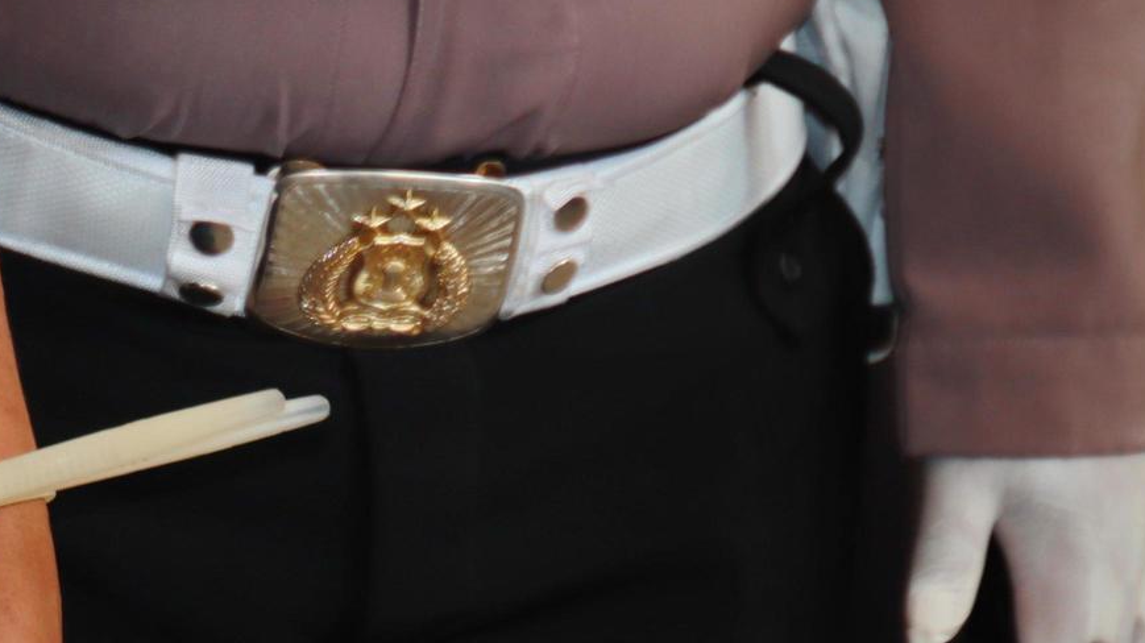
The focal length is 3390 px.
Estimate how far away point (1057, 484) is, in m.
1.409
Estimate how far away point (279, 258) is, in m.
1.259
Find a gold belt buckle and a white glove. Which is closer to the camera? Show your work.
Gold belt buckle: at (386, 257), depth ≈ 126.1 cm
White glove: at (1056, 588), depth ≈ 140.3 cm
Comparison: 126.1 < 140.3
Closer: gold belt buckle
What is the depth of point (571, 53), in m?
1.246
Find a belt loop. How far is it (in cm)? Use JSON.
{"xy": [216, 231], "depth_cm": 125.2}
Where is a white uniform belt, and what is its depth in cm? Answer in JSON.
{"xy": [381, 224], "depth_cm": 125.8}
